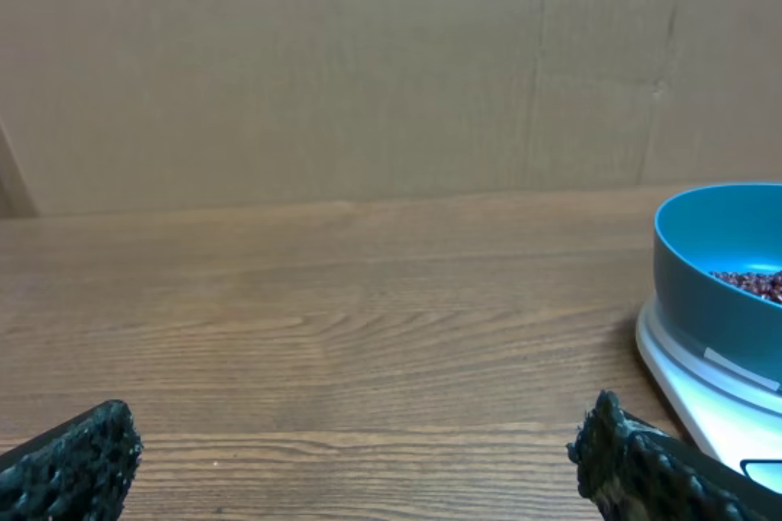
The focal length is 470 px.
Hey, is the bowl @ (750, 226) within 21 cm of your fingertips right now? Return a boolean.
false
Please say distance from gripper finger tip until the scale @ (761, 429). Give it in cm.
26.7 cm
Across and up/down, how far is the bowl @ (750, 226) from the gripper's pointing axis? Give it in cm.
27.4 cm right and 5.1 cm down
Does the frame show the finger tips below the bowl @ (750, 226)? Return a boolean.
true
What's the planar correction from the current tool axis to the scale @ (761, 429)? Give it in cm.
21.1 cm right and 11.8 cm down
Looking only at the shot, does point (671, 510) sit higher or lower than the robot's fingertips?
lower
